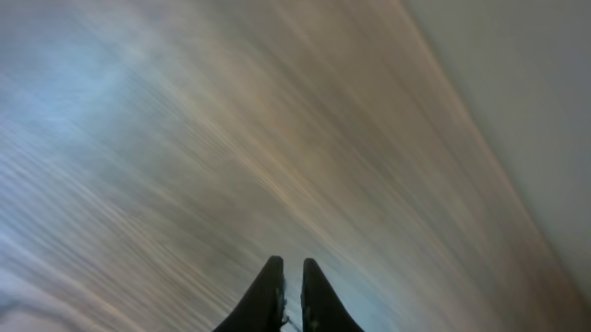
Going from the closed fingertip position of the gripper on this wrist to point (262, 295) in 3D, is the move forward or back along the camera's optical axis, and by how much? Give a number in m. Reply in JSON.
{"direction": "back", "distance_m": 0.028}

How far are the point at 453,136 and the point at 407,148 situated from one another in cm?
12.5

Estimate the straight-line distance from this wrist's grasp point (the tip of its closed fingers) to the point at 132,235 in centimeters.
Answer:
27.5

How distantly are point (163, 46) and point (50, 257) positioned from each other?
0.779 feet

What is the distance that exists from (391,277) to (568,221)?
471 millimetres

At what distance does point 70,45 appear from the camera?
28.4 cm

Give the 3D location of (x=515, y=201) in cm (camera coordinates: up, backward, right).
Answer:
(-7.7, -65.7, 48.7)

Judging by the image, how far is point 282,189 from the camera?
1.277ft

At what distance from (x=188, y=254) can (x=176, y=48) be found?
0.23 m

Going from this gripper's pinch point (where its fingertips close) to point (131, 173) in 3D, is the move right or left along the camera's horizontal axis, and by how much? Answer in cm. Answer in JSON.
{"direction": "left", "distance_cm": 17.0}

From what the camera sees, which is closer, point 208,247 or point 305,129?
point 208,247

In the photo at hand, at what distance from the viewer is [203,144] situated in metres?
0.34

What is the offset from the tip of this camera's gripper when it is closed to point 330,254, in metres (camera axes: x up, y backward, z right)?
(-0.090, -0.330, 0.049)

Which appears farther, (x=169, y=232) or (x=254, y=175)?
(x=254, y=175)

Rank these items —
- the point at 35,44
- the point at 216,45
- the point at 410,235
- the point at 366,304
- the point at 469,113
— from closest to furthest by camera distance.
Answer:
the point at 35,44 → the point at 216,45 → the point at 366,304 → the point at 410,235 → the point at 469,113

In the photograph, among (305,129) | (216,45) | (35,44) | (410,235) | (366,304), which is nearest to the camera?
(35,44)

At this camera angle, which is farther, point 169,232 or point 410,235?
point 410,235

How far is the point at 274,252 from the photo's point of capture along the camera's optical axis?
0.39 metres

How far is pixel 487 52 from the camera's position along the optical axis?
0.47 meters

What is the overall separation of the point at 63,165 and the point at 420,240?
1.671 feet

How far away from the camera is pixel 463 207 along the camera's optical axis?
56.9cm

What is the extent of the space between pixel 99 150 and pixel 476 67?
0.57 metres

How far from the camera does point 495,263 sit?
623mm

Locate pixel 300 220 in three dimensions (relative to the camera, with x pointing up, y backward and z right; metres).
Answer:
(-0.072, -0.403, 0.006)

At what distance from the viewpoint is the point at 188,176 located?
0.34 metres

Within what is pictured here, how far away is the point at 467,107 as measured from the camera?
57.2cm

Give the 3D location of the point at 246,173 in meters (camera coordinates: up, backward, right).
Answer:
(-0.008, -0.367, -0.061)
